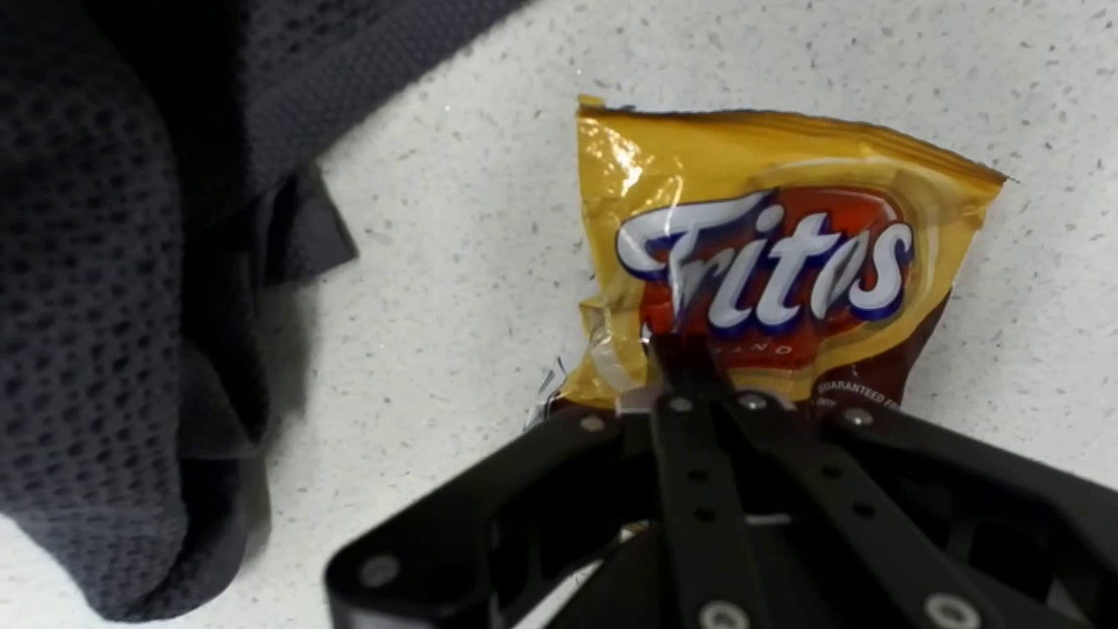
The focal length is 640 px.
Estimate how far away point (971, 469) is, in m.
0.105
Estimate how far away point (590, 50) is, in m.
0.167
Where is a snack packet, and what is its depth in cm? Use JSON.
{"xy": [782, 224], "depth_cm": 14.9}
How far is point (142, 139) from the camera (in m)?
0.128
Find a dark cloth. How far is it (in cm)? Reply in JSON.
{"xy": [176, 101], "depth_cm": 14.9}
